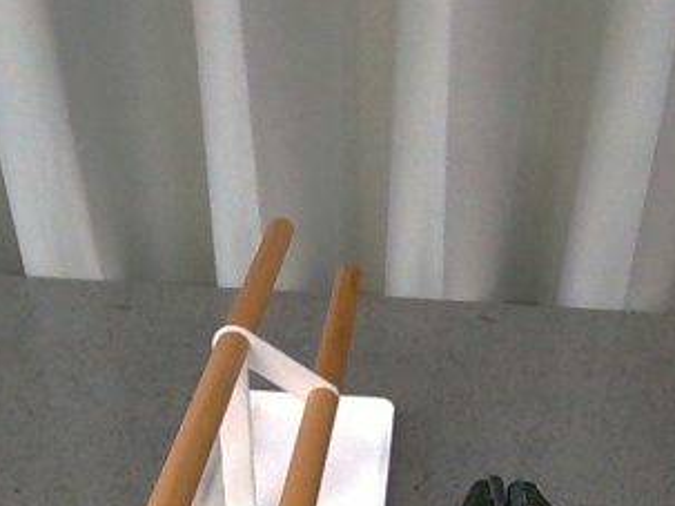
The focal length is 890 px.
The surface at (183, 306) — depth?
~71.6 centimeters
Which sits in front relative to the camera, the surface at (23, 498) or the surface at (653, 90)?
the surface at (23, 498)
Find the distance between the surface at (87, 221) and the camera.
~71.5 centimeters
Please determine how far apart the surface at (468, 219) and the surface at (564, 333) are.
~11.6 centimeters
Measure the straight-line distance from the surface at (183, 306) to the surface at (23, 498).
~23.2 centimeters
